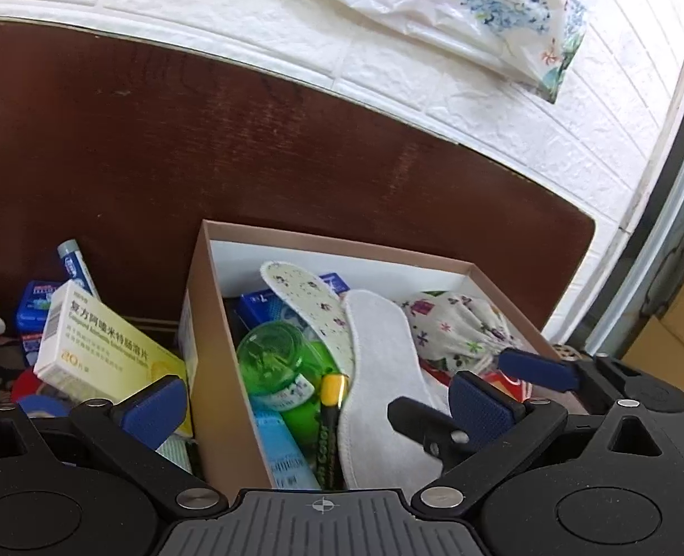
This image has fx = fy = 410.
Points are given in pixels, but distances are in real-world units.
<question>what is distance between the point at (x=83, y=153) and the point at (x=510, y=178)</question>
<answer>Straight line: 415 mm.</answer>
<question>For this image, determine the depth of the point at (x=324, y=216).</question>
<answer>Approximately 357 mm.</answer>
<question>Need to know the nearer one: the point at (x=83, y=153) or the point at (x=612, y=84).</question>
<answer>Going with the point at (x=83, y=153).</answer>
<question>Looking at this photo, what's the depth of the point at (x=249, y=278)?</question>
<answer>About 337 mm from the camera.</answer>
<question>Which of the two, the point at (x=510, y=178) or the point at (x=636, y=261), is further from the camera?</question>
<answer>The farther one is the point at (x=636, y=261).</answer>
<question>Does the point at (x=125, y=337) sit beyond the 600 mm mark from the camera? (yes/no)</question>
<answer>no</answer>
